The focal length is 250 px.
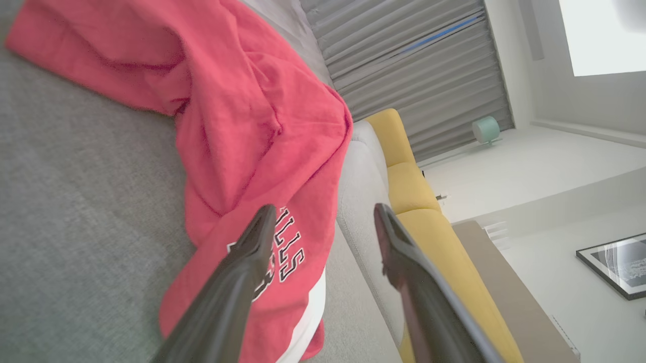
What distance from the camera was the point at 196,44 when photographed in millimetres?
117

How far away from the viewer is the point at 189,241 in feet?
0.500

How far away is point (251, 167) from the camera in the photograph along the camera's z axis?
0.152 metres

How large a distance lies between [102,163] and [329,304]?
0.245 m

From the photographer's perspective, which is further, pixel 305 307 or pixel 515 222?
pixel 515 222

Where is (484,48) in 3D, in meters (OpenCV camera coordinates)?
(1.994, -1.800, 2.970)

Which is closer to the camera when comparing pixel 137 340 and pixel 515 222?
pixel 137 340

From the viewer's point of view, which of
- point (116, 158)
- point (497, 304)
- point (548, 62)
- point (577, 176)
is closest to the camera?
point (116, 158)

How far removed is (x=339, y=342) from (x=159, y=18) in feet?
1.032

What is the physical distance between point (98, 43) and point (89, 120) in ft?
0.126

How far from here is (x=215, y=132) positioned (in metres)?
0.124

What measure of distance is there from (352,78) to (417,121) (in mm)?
1074

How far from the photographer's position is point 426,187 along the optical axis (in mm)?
2001

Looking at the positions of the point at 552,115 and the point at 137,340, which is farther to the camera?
the point at 552,115

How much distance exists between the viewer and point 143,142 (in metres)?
0.147

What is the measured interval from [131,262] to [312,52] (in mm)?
3065

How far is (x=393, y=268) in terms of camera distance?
81mm

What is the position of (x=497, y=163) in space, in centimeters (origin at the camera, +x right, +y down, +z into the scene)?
(177.6, -30.2, 248.0)

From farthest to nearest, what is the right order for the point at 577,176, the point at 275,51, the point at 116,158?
the point at 577,176, the point at 275,51, the point at 116,158

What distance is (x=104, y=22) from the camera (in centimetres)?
11.2

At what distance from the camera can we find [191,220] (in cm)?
14.4

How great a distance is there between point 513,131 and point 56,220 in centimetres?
403.2

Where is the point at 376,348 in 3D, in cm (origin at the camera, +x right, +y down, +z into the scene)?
(8.3, 24.4, 38.1)
